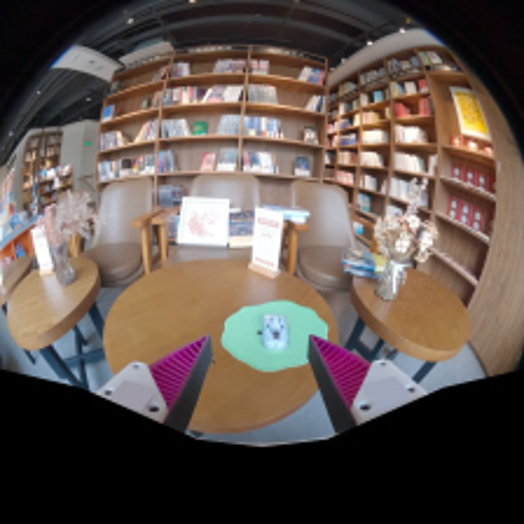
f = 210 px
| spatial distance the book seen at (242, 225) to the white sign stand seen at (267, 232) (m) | 0.55 |
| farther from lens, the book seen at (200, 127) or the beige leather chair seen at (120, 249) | book |
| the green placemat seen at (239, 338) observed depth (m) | 0.43 |
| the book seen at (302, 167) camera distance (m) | 2.08 |
